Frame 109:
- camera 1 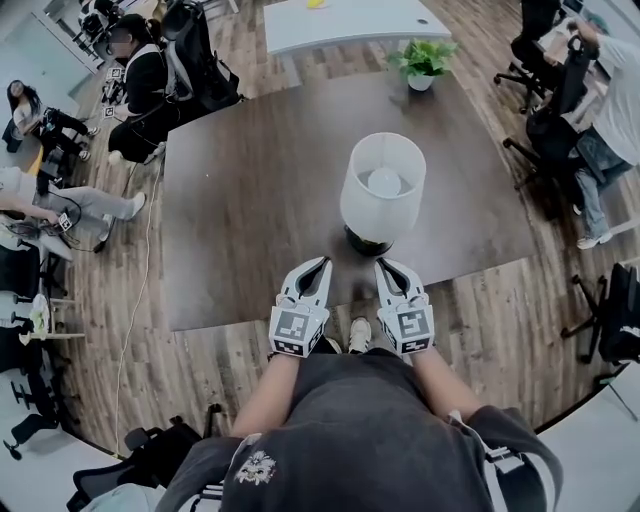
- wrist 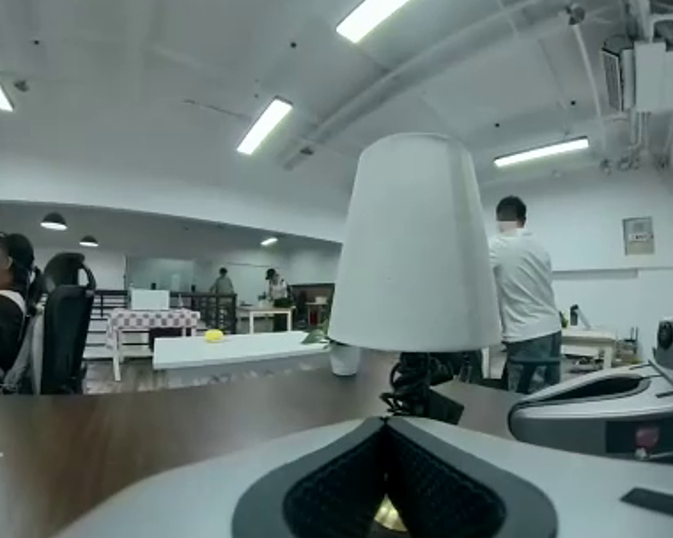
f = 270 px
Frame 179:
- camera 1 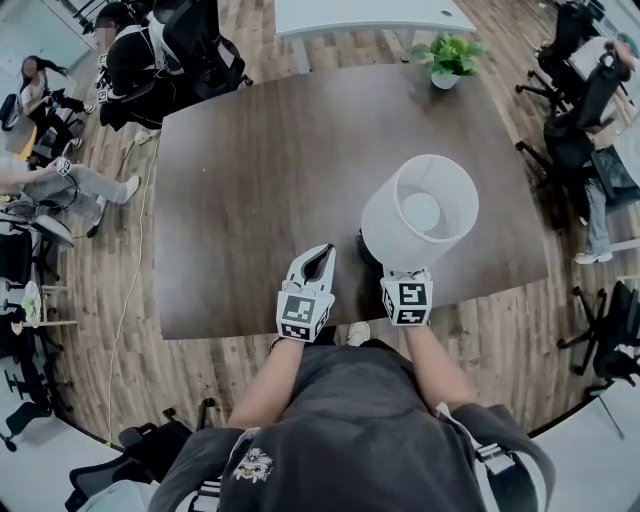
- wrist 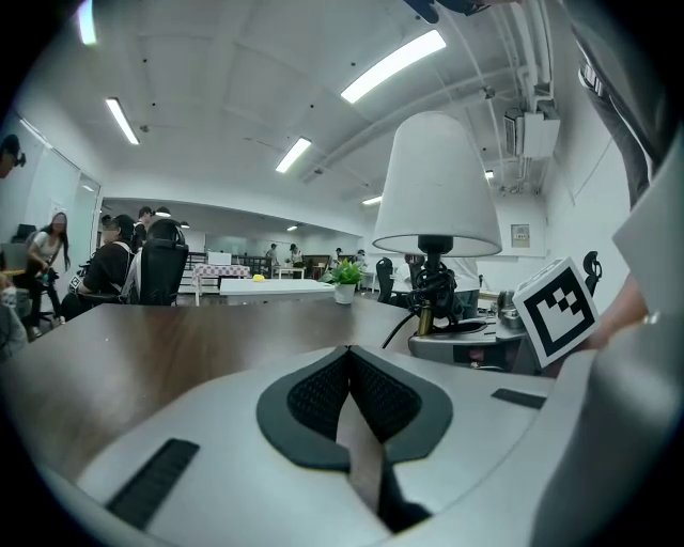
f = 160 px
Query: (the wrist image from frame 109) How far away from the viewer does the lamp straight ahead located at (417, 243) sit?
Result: 0.6 ft
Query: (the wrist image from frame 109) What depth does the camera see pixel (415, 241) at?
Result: 0.6 ft
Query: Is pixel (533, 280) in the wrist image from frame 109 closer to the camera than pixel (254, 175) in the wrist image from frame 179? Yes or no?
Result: Yes
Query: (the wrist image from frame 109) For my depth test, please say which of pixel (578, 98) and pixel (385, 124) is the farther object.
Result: Pixel (385, 124)
